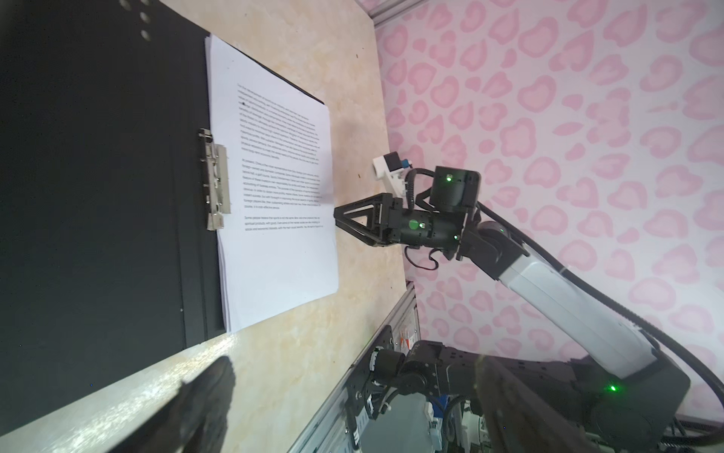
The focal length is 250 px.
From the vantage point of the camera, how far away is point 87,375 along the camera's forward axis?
7.27 inches

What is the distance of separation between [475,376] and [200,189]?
1.548ft

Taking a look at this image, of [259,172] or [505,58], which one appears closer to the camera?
[259,172]

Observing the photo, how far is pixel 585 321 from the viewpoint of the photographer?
1.058 ft

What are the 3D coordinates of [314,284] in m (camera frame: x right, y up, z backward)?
(-0.062, -0.086, -0.405)

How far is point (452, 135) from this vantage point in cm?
68.7

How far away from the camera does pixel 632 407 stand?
291 mm

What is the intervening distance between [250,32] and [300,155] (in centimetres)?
15.7

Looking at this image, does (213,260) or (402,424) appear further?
(402,424)

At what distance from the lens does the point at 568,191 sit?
0.593 m

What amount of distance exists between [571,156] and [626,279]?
0.289m

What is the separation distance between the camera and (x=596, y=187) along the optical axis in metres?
0.568

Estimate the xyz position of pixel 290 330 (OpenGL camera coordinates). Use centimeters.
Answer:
(-8.8, -13.6, -35.6)

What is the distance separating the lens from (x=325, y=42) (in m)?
0.476

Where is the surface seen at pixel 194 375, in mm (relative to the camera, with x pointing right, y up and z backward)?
(-155, -136, -247)

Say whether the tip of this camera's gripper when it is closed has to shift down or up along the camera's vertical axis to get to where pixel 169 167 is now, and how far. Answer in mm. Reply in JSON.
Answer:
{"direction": "up", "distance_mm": 103}

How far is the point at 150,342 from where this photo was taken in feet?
0.715

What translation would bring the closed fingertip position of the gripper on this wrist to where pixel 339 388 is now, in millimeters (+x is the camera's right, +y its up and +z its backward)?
(-22, -213, -348)

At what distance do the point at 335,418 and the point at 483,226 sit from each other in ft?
1.246

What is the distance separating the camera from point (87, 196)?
190 millimetres

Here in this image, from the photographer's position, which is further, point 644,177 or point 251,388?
point 644,177

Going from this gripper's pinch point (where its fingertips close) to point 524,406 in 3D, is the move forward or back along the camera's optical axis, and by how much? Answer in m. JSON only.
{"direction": "back", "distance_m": 0.024}

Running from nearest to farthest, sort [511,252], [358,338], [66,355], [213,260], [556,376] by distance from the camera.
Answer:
[66,355]
[213,260]
[511,252]
[556,376]
[358,338]

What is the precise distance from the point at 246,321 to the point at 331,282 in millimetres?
169

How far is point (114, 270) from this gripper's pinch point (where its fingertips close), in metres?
0.217

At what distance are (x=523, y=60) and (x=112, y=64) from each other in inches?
29.05

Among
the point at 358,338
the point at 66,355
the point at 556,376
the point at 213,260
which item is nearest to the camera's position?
the point at 66,355
